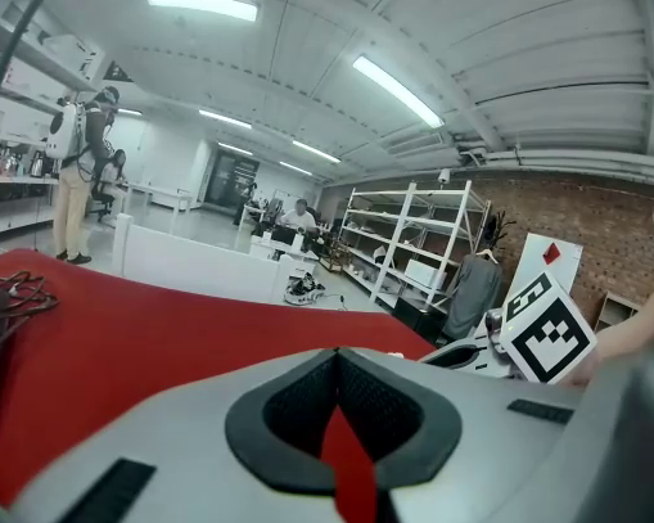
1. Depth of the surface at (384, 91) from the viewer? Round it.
Looks like 198 cm.
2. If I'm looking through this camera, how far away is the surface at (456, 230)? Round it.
It's 195 cm away.
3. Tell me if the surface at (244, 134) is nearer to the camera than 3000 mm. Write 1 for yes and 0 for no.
0
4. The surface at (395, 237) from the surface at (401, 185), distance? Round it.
My estimate is 168 cm.
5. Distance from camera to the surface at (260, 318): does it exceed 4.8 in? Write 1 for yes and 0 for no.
1
